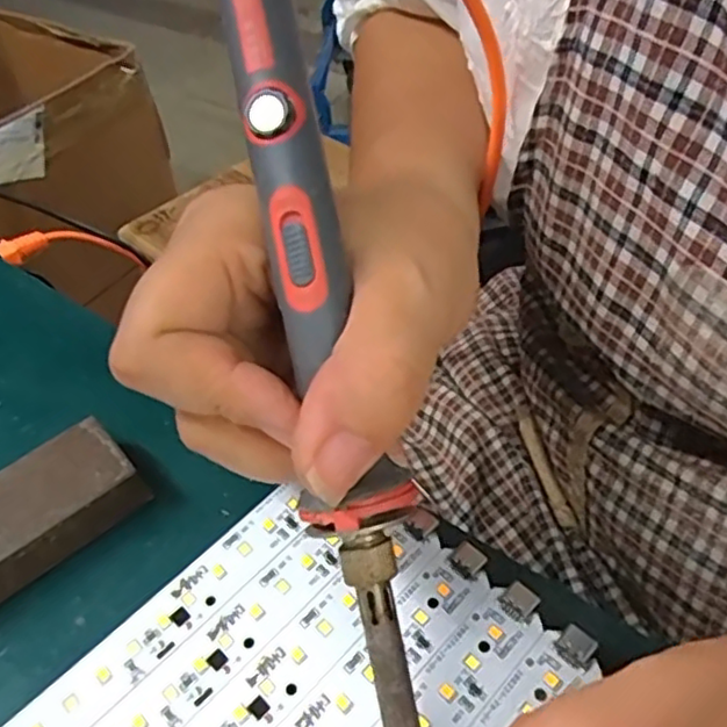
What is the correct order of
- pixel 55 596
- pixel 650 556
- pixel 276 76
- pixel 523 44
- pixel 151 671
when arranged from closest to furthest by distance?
pixel 276 76, pixel 151 671, pixel 55 596, pixel 523 44, pixel 650 556

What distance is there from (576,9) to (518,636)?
181mm

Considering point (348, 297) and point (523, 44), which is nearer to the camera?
point (348, 297)

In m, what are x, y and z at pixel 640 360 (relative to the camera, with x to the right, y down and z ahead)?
(0.089, -0.001, 0.237)

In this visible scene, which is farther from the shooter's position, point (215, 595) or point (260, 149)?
point (215, 595)

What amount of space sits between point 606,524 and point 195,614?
0.574ft

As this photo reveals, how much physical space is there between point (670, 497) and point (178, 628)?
182 mm

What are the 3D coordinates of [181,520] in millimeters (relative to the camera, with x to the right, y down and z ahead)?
(-60, 52, 234)

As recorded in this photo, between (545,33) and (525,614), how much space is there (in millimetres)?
184

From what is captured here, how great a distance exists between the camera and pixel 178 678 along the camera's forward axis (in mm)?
191

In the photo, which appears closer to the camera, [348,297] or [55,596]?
[348,297]

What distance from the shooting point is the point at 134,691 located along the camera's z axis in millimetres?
189

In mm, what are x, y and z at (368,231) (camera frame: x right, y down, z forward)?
(1, -34, 182)

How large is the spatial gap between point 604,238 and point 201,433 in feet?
0.468

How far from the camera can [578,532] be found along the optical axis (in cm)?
32.3

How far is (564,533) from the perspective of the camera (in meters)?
0.324

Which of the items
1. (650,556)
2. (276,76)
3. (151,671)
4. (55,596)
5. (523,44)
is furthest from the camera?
(650,556)

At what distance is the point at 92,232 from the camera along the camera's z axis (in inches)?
18.99

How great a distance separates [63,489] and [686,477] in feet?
0.704

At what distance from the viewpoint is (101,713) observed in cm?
18.6

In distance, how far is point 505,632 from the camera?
0.194m

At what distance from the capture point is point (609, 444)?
289 mm

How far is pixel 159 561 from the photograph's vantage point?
0.224 m
